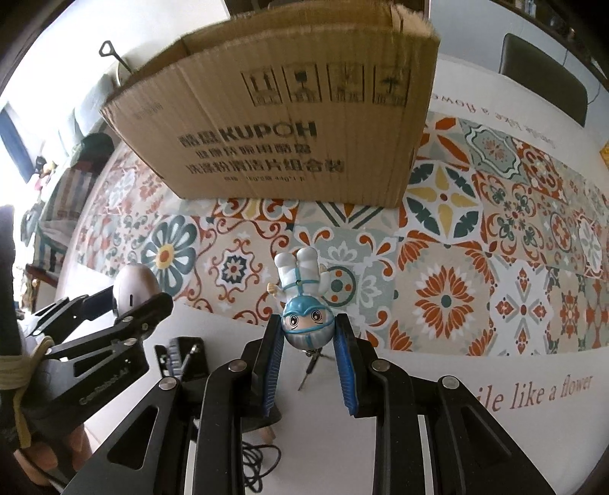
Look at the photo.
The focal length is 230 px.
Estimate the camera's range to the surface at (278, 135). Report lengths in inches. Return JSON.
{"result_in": 5.2}

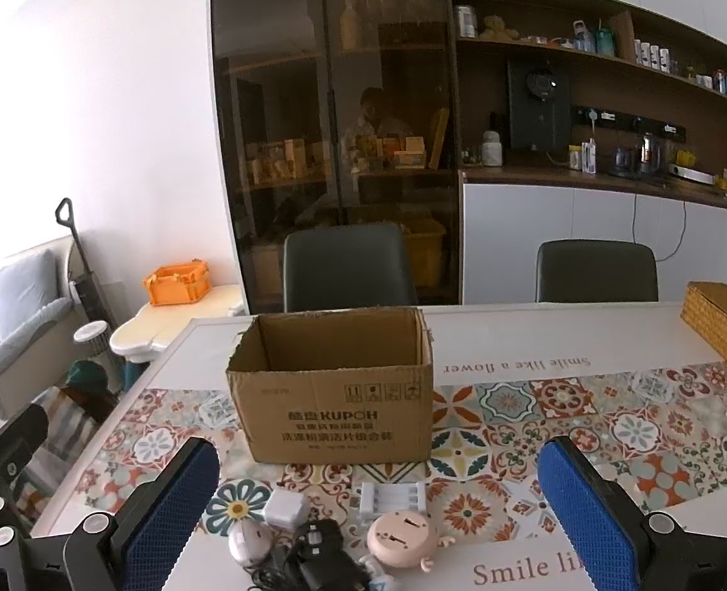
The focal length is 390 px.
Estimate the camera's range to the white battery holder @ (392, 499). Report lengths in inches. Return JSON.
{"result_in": 15.6}

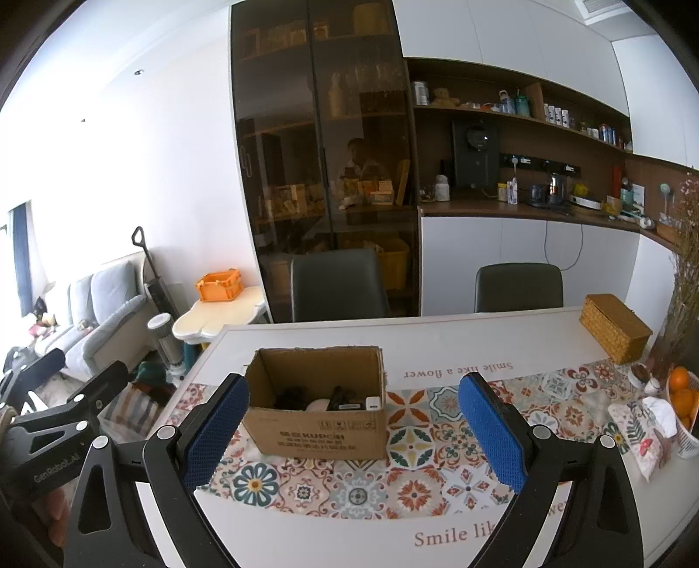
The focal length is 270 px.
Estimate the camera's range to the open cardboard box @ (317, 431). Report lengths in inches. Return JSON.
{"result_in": 14.7}

